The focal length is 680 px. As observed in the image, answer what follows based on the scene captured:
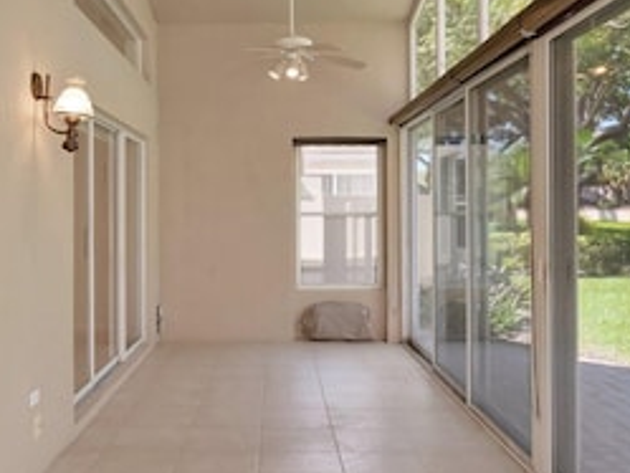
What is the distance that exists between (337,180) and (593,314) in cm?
459

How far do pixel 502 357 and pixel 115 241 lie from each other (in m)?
3.21

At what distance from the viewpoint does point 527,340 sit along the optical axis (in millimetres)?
3799

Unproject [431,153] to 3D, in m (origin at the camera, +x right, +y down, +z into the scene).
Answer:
(1.04, -0.76, 6.23)

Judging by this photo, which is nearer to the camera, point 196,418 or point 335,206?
point 196,418

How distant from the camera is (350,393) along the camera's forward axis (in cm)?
525

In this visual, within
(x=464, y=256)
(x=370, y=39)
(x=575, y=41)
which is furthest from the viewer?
(x=370, y=39)

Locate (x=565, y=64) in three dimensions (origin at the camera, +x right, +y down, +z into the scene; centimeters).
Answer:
(120, -83, 333)

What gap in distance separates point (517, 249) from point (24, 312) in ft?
8.74

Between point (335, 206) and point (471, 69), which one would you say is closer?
point (471, 69)

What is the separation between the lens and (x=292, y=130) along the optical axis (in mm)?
7328

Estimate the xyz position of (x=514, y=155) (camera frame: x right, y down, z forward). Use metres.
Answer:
(1.14, -0.47, 3.99)

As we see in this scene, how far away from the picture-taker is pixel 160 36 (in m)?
7.20

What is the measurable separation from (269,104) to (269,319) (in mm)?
2319

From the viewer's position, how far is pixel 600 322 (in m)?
3.06

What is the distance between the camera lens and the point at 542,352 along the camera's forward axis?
3.46 m

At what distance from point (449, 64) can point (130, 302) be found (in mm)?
3499

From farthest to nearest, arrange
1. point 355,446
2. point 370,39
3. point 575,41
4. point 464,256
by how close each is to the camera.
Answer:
point 370,39
point 464,256
point 355,446
point 575,41

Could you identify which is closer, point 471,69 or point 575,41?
point 575,41

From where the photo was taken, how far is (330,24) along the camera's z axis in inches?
287

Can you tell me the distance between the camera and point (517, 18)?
341cm

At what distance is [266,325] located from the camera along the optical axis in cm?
737

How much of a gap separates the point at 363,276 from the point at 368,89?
203cm
